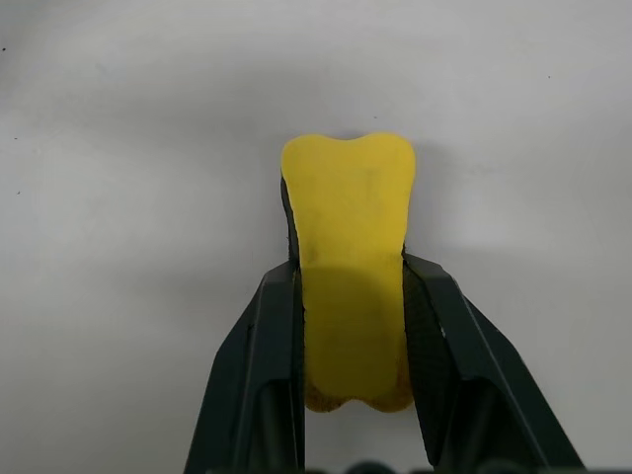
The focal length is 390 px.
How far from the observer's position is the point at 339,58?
12.7cm

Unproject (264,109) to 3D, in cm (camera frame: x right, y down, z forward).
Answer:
(-1.5, -4.0, 12.3)

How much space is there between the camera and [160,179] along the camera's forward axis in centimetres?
11.7

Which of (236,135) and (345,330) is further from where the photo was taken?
(236,135)

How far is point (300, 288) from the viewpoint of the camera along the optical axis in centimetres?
8.3

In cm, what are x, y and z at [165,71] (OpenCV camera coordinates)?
(-4.8, -5.4, 12.7)

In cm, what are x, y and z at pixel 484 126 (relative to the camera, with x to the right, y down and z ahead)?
(5.4, -3.4, 12.0)

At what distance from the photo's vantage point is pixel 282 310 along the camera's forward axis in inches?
2.82

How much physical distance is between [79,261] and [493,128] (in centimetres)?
13.0

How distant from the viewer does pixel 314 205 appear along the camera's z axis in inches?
3.67

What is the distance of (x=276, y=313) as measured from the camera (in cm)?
7.1

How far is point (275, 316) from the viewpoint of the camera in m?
0.070

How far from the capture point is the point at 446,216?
11.3cm

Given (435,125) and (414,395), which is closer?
(414,395)

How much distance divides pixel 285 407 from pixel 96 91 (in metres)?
0.118

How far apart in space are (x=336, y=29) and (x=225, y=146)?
0.056m

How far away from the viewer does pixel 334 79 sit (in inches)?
4.94

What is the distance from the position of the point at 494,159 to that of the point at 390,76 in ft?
0.138

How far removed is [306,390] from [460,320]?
0.037 m
